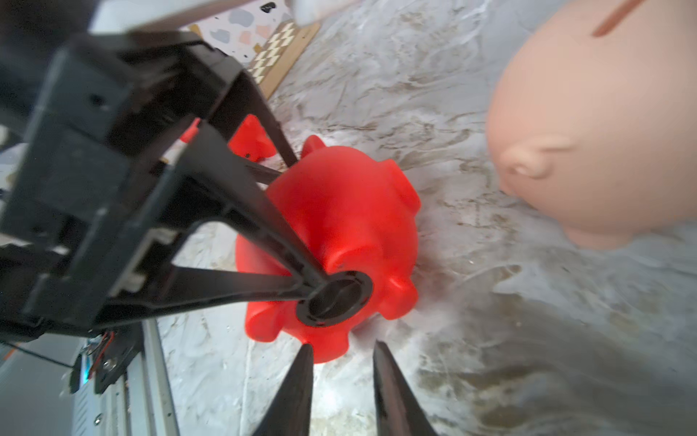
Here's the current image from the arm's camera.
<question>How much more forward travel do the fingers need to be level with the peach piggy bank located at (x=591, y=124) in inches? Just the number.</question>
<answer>1.1</answer>
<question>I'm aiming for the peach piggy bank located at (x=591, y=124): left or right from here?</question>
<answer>right</answer>
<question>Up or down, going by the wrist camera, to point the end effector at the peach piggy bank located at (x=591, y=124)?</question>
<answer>up</answer>
